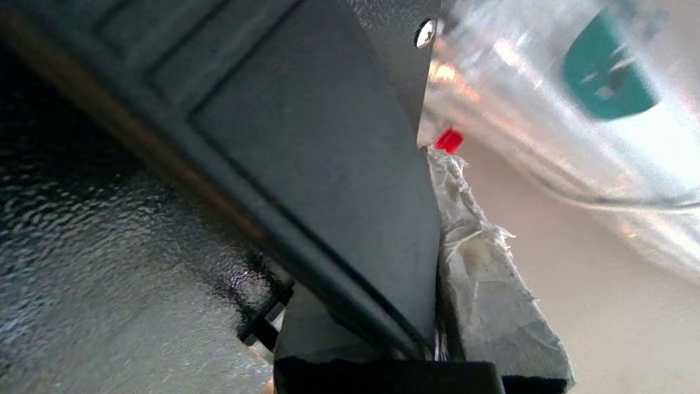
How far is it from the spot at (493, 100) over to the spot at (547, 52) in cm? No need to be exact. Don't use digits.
six centimetres

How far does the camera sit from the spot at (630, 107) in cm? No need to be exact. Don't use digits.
thirty-four centimetres

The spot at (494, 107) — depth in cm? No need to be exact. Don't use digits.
thirty-six centimetres

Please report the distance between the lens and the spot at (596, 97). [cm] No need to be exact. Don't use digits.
thirty-four centimetres

